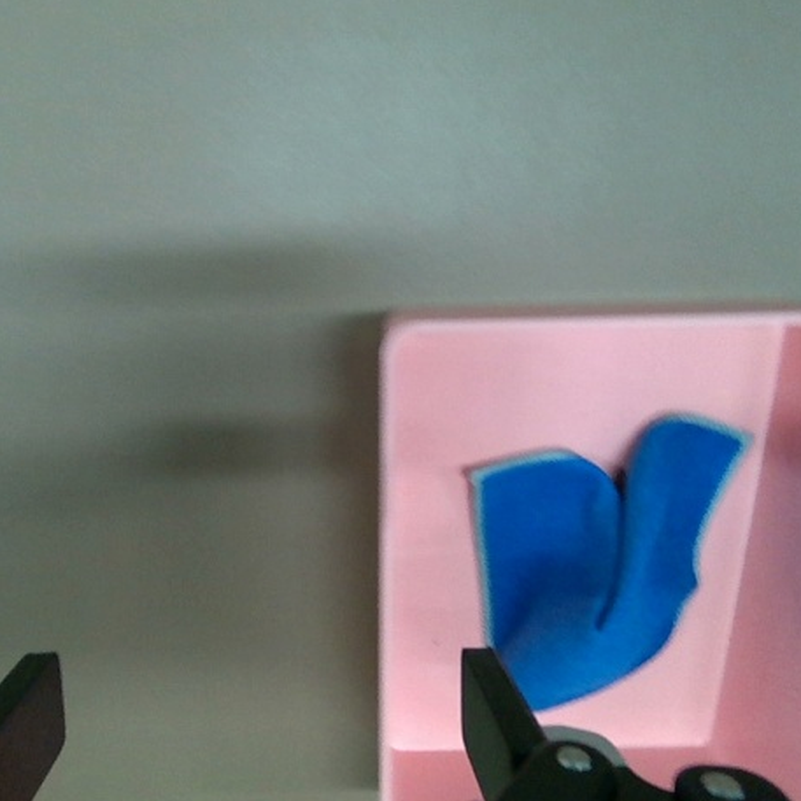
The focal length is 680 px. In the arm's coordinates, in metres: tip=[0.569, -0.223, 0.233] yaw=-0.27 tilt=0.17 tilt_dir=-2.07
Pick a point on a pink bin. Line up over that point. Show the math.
Pink bin: pixel (754, 686)
Spot straight below the gripper: (301, 401)
Offset right in the picture: about 0.277 m
Offset up in the picture: about -0.180 m
Picture right, in the arm's axes = (cos(yaw), sin(yaw)) = (cos(-0.27), sin(-0.27)) = (0.964, -0.267)
Picture up, in the arm's axes = (-sin(yaw), cos(yaw)) = (0.267, 0.964)
Move = offset right * picture right + offset up * picture up = 0.277 * (0.964, -0.267) + (-0.180) * (0.267, 0.964) = (0.219, -0.247) m
New position = tip + move = (0.569, -0.223) + (0.219, -0.247) = (0.788, -0.470) m
Length of the move = sqrt(0.219^2 + (-0.247)^2) = 0.330 m
Lined up already (within 0.02 m)? 0.330 >= 0.02, so no
